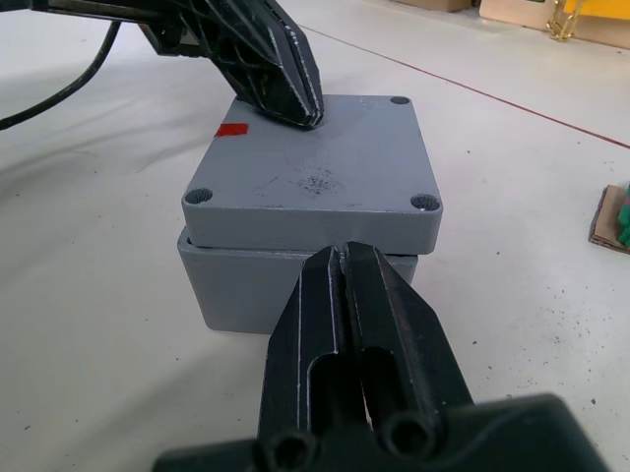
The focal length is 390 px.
* **the point at column 228, row 308 camera distance:** 0.124 metres
* **the point at column 169, row 355 vs the point at column 536, row 235 nearer:** the point at column 169, row 355
* **farther from viewpoint the point at column 435, row 341 vs the point at column 12, row 187:** the point at column 12, row 187
* **the point at column 374, row 231 distance from lens:** 0.103 metres
